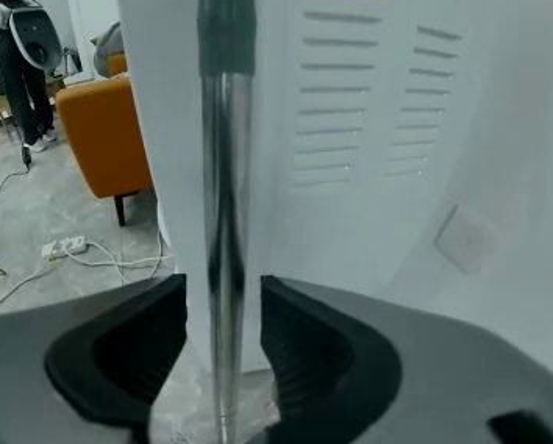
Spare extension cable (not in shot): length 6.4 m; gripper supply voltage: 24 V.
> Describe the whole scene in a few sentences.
In the foreground, a gripper with grey jaws and black pads straddles a vertical metal pole that is green at the top. Behind it is a white panel with slotted vents, next to a white wall with a square plate on it. To the left, an orange seat, white cables with a power strip, and a partly visible person in dark trousers can be seen on a grey floor.
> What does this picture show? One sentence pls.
A gripper's two black-padded jaws sit either side of an upright shiny metal pole with a green upper section, in front of a white vented panel.
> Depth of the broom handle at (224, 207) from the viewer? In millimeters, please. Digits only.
100
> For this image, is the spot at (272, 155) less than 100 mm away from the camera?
No
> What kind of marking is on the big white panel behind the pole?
Two columns of horizontal slots
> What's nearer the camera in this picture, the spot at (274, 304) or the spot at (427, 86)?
spot at (274, 304)
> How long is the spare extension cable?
The spare extension cable is 6.4 m long.
